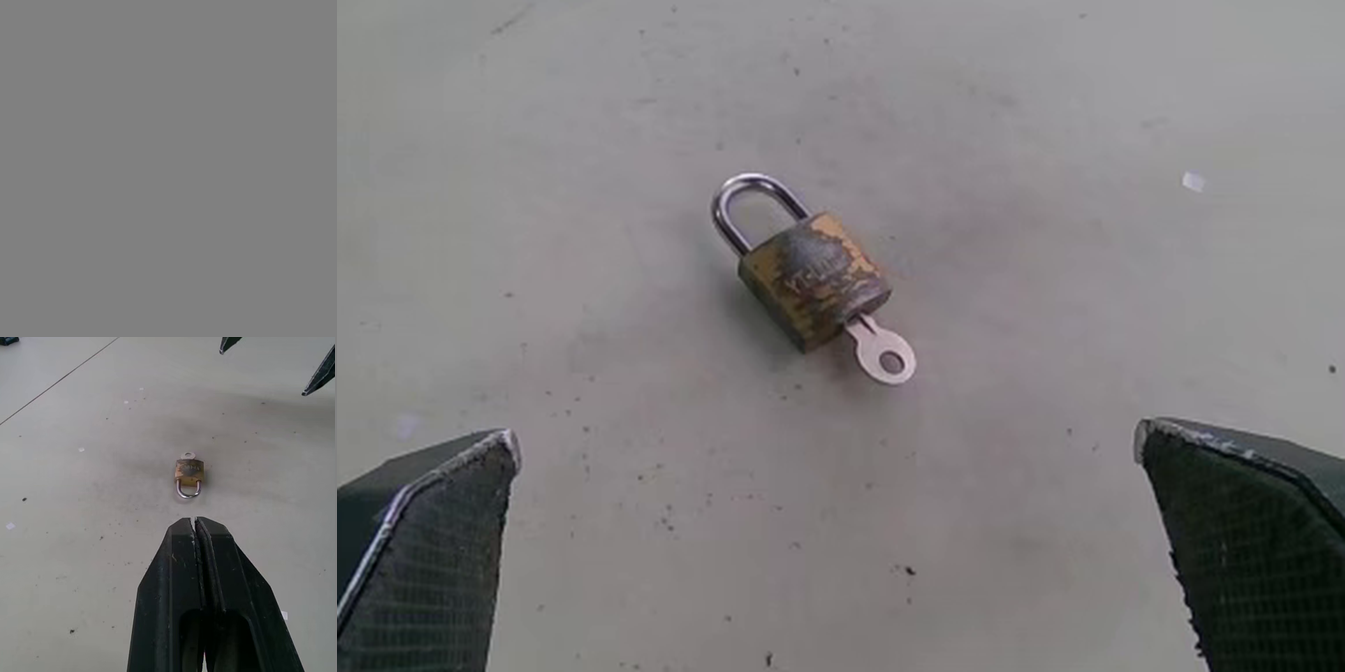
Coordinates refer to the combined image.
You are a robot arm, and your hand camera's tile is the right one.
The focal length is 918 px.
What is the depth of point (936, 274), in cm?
19.8
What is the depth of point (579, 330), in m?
0.18
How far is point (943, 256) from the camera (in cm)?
20.0
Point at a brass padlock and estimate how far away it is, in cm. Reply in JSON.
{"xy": [808, 277], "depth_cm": 18.4}
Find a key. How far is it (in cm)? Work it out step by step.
Position in the image: (880, 348)
Endpoints: (851, 322), (909, 379)
Apparent size = sqrt((909 - 851)^2 + (379 - 322)^2) = 81 px
Real size: about 1.6 cm
Distance from the camera = focal length * real size / apparent size = 918 * 1.6 / 81 = 18.1 cm
